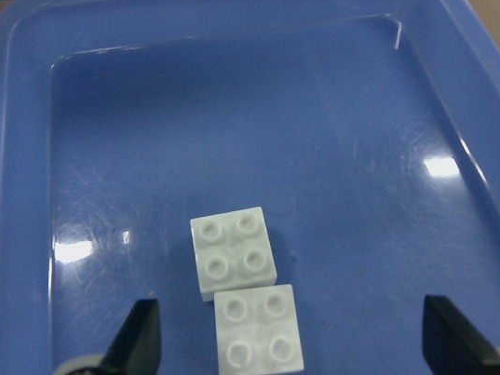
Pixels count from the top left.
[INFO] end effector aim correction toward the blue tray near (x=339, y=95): right 3.5 centimeters, up 8.3 centimeters
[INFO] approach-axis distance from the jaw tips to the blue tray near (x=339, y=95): 9.6 centimeters
